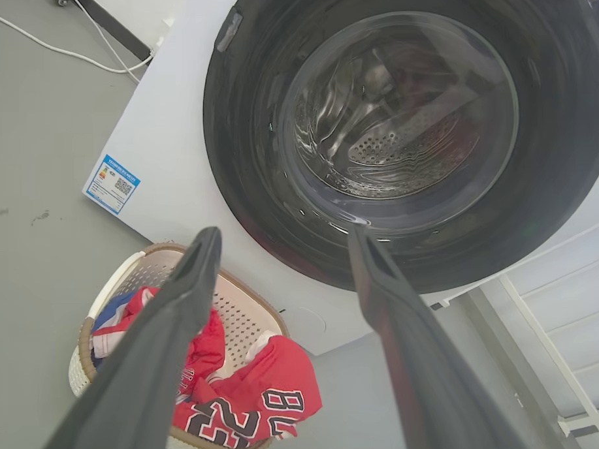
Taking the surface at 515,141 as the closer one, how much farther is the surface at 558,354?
1307 mm
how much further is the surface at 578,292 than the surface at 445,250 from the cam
1149 mm
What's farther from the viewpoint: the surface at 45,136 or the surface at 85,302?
the surface at 45,136
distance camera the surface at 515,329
1818 mm
